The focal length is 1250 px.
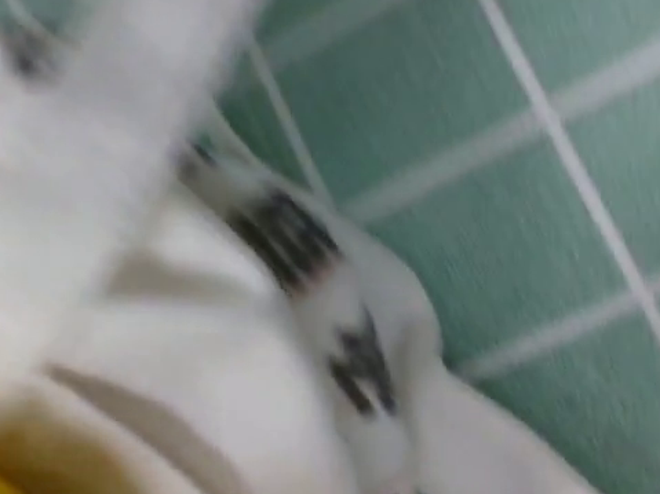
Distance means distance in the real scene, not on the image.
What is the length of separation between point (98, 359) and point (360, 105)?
8.4cm

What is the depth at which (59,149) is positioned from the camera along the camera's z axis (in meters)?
0.24

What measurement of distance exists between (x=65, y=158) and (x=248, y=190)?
0.04 m

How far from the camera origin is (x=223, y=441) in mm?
231

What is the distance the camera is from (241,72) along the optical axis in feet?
0.92

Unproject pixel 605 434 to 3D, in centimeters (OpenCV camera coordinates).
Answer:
(5.4, 3.7, 25.8)

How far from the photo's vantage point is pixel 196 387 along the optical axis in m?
0.23

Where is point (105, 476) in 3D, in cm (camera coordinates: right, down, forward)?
(-4.3, 4.4, 23.5)

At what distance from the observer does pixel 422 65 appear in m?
0.27

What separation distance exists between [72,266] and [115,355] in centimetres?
1.9

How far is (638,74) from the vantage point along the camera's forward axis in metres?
0.26

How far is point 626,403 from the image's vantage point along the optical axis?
0.26 m

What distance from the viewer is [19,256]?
0.23 metres

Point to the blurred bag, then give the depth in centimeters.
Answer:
(219, 380), 23.0 centimeters

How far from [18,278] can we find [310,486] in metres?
0.07
